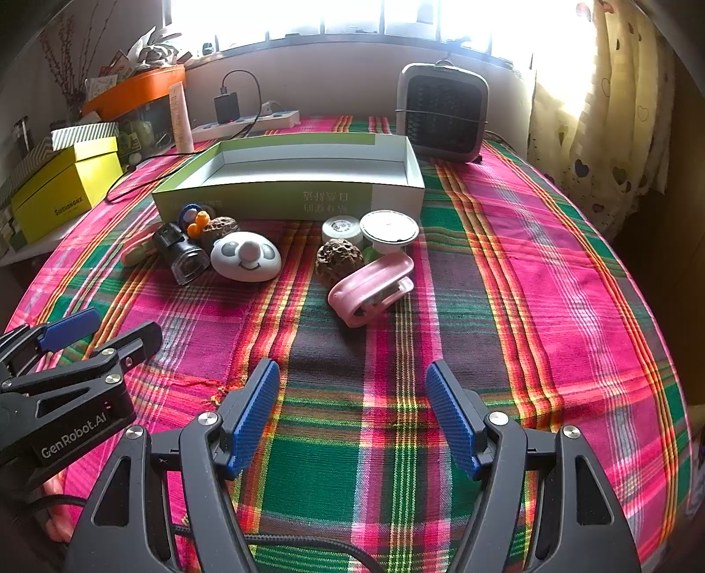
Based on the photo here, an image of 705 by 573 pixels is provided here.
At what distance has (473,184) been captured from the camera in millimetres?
271

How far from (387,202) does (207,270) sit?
137 mm

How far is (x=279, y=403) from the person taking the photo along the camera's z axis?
0.369ft

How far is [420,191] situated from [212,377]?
0.574ft

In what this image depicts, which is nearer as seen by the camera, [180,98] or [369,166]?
[369,166]

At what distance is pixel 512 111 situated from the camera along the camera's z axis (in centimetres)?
49.1

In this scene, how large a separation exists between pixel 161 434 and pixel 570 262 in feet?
0.97

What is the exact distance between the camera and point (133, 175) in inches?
13.79

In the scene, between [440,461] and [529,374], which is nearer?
[440,461]

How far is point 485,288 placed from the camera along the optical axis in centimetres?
16.1

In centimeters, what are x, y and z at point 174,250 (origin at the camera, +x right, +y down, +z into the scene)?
(-12.0, -3.1, 15.6)

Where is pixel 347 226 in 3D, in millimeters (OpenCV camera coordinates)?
(-1, -45, 172)

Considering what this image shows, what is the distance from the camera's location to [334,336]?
0.14 m

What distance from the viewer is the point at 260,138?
0.929 ft

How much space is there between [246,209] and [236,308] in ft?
0.31

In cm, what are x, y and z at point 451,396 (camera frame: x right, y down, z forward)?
(3.5, 3.5, 8.5)

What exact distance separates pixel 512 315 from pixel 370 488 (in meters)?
0.12

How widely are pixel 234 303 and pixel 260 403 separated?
0.08 m

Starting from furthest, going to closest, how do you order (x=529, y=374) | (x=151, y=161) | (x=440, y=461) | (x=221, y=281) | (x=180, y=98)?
(x=151, y=161) → (x=180, y=98) → (x=221, y=281) → (x=529, y=374) → (x=440, y=461)

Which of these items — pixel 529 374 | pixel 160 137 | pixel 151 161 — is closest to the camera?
pixel 529 374

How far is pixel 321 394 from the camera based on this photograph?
117 millimetres

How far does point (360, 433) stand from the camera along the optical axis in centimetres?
10.4

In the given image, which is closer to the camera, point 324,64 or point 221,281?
point 221,281
